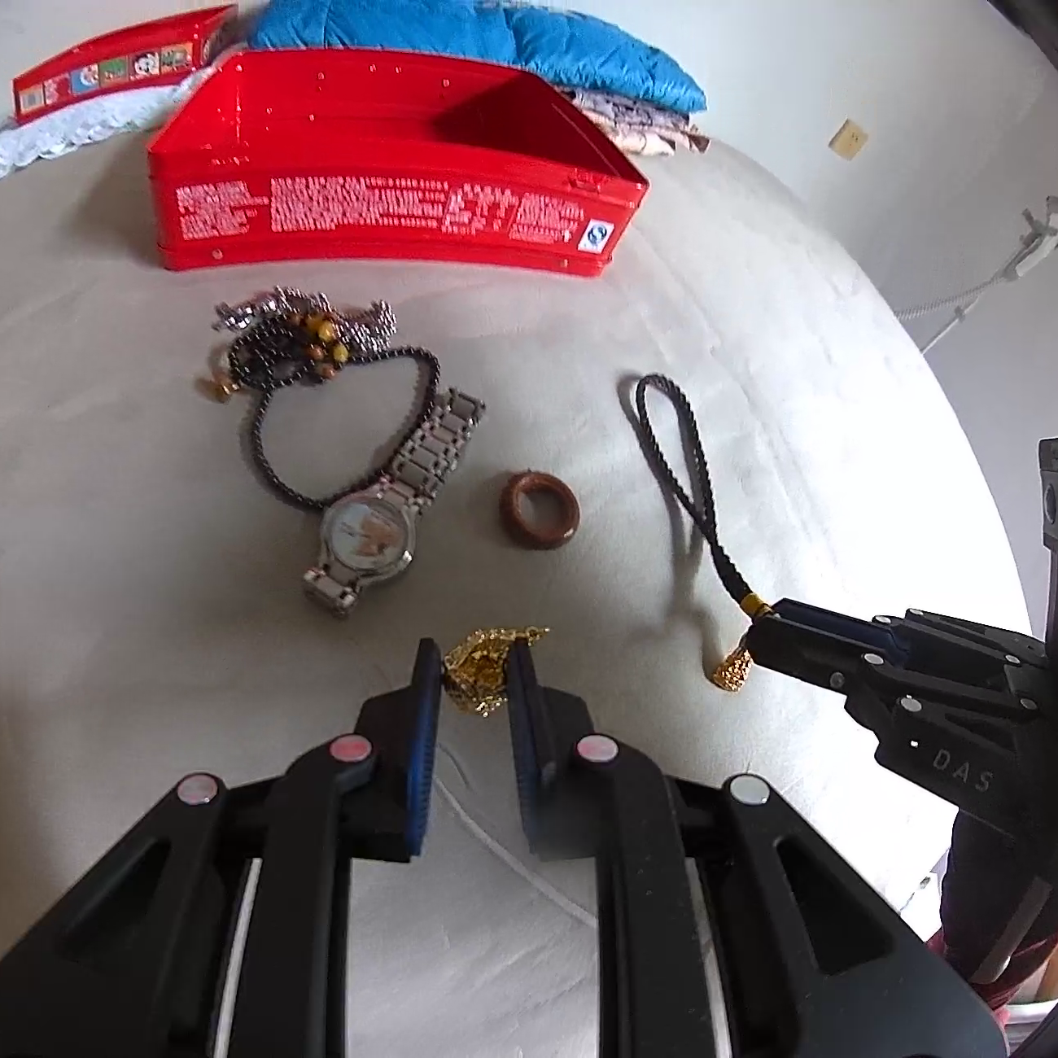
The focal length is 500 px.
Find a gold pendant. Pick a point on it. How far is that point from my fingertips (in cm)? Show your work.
Where the fingertips would meet: at (472, 666), depth ≈ 13.1 cm
Gold pendant: at (482, 668), depth ≈ 12.5 cm
Ahead = object depth - fingertip depth = 12.5 - 13.1 = -0.6 cm
Right of the fingertips ≈ 0.2 cm
Down from the fingertips ≈ -0.1 cm
Distance = sqrt(ahead^2 + right^2 + down^2) = sqrt((-0.6)^2 + 0.2^2 + (-0.1)^2) = 0.6 cm
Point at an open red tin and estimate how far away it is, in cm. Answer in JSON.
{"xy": [390, 162], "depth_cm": 17.0}
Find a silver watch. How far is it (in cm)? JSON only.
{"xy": [381, 522], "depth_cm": 16.0}
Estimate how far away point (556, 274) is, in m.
0.248
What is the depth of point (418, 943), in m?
0.112
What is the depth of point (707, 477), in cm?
20.9
